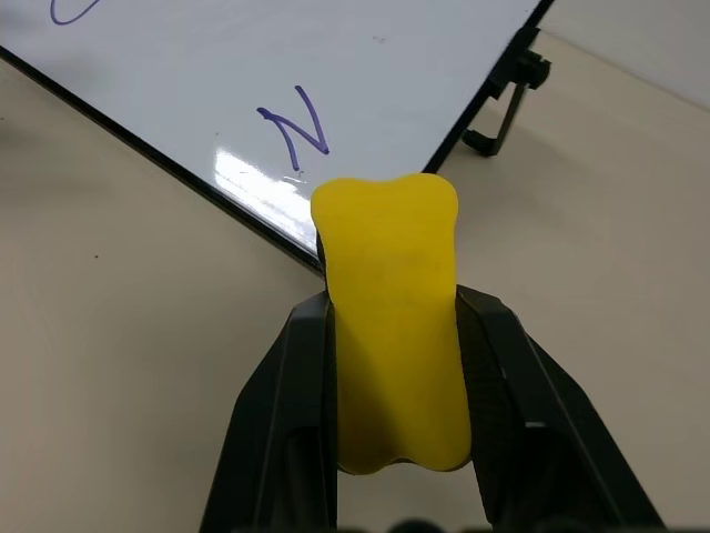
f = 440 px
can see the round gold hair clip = no
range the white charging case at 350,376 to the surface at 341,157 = no white charging case visible
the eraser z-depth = 0.090 m
